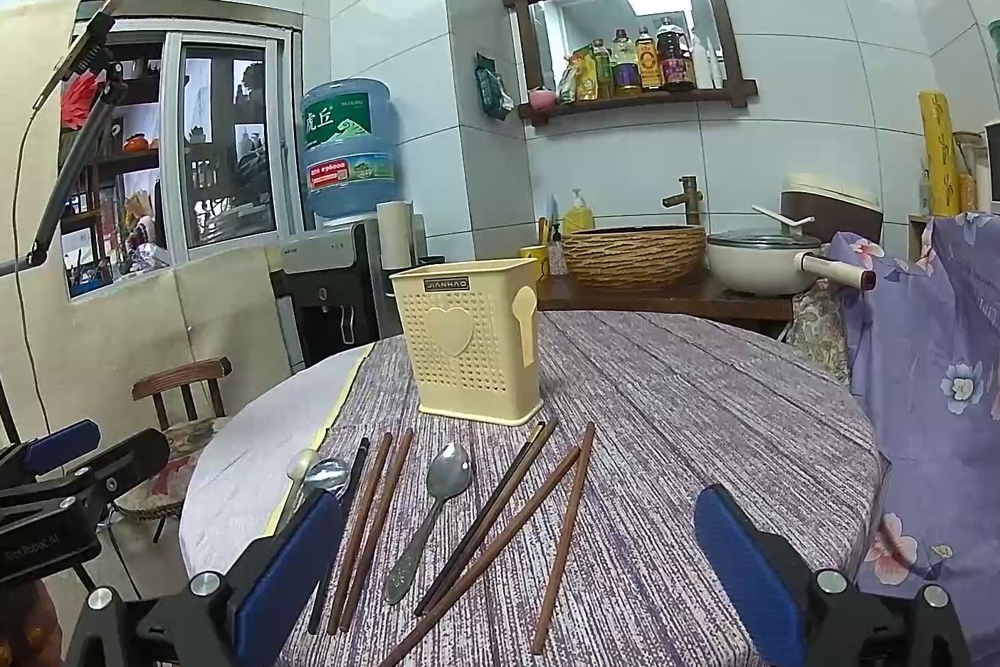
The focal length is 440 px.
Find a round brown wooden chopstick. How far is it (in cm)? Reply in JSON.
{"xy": [525, 512], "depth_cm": 29.2}
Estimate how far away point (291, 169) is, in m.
1.144
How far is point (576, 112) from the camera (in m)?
1.233
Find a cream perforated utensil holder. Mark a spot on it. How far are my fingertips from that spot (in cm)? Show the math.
Where the fingertips would meet: at (519, 485), depth ≈ 12.9 cm
Cream perforated utensil holder: at (470, 319), depth ≈ 40.7 cm
Ahead = object depth − fingertip depth = 40.7 − 12.9 = 27.8 cm
Right of the fingertips ≈ -4.3 cm
Down from the fingertips ≈ -7.8 cm
Total distance = √(ahead² + right² + down²) = √(27.8² + (-4.3)² + (-7.8)²) = 29.2 cm
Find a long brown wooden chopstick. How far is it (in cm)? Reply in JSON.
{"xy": [407, 438], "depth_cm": 41.5}
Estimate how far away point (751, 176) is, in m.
1.097
